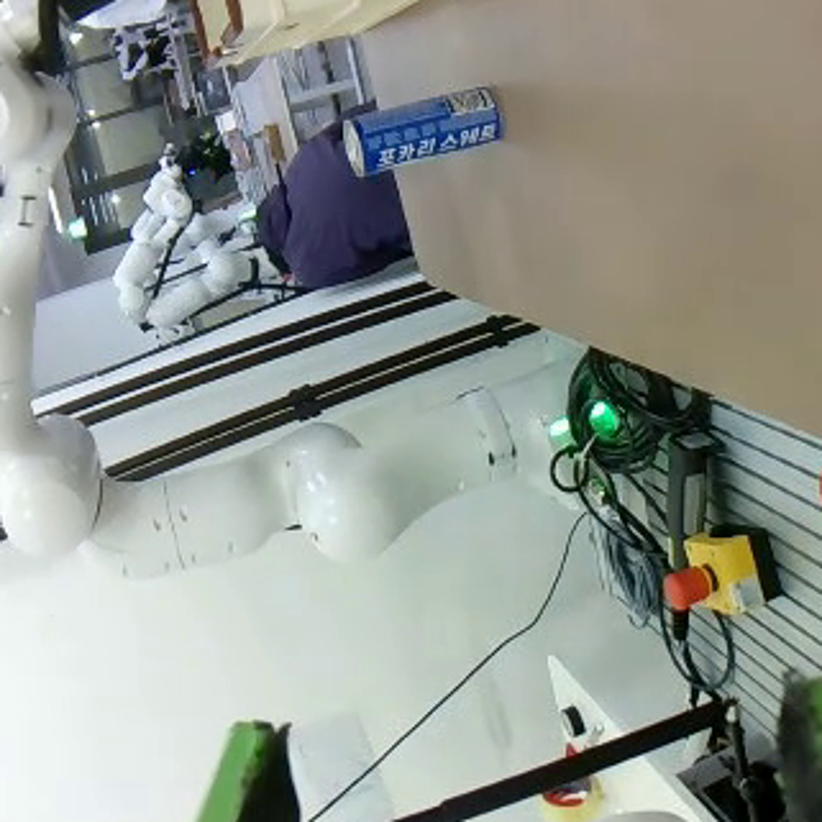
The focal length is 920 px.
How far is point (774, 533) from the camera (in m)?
0.873
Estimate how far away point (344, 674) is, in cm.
177.1
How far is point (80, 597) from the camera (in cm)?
162.6
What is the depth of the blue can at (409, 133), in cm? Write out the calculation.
Physical size ~ 13.7 cm
Endpoints: (349, 150), (500, 109)
Size in pixels = sqrt((500 - 349)**2 + (150 - 109)**2) = 156 px
Distance = focal length * physical size / size in pixels = 920 * 13.7 / 156 = 80.8 cm
